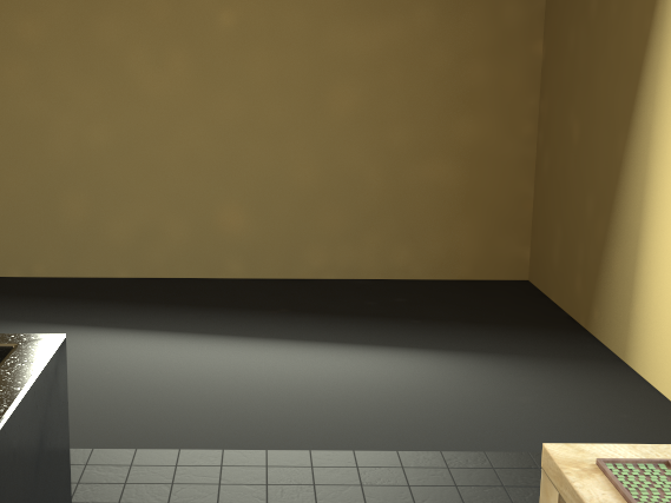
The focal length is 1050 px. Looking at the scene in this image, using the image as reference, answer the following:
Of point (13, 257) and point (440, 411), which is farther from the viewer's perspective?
point (13, 257)

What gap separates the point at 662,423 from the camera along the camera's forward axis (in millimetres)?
4111

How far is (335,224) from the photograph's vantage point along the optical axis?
6.55m

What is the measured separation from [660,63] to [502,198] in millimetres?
2109

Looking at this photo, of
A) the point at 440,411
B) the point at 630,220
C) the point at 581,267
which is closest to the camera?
the point at 440,411

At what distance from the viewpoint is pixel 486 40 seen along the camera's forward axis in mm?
6405

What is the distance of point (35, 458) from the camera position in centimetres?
203

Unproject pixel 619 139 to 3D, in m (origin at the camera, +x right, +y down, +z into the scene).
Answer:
(1.33, -0.52, 5.05)

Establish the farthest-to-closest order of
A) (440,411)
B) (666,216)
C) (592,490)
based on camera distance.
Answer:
1. (666,216)
2. (440,411)
3. (592,490)

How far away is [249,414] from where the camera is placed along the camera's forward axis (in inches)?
160

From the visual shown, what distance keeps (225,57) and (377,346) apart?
223 centimetres

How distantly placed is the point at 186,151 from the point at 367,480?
3399mm

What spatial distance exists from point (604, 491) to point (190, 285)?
4.19 metres

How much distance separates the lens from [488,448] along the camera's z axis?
379 centimetres

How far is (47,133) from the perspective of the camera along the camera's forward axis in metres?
6.32

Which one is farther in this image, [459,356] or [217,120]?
[217,120]

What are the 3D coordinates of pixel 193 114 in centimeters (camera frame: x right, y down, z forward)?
(-86, -83, 636)

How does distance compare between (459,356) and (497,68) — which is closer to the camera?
(459,356)

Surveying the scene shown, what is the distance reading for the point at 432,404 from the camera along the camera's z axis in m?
4.25

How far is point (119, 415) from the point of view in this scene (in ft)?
13.2

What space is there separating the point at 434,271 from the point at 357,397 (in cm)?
244

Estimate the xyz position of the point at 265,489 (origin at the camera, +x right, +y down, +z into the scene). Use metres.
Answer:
(-0.23, 0.77, 3.36)

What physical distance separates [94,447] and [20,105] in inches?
127
